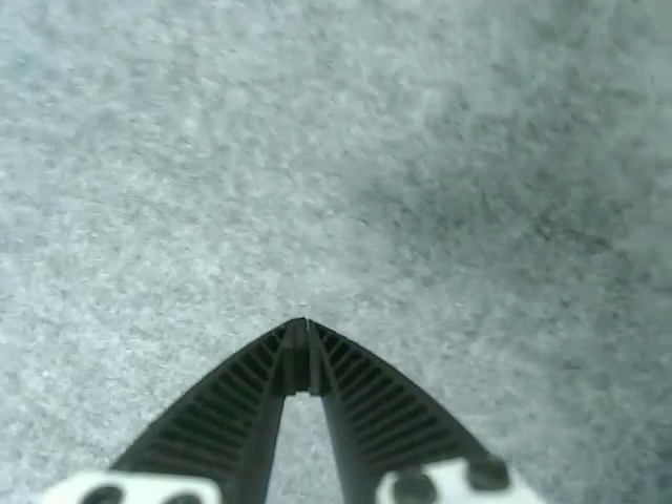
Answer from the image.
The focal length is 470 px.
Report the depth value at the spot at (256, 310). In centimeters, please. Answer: 19.8 centimeters.
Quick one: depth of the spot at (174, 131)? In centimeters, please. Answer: 18.4 centimeters.
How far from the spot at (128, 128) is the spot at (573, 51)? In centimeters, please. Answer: 17.0 centimeters.
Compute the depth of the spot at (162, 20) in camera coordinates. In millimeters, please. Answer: 176 millimeters.
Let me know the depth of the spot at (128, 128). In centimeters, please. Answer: 18.4 centimeters.
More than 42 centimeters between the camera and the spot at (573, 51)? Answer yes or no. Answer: No.
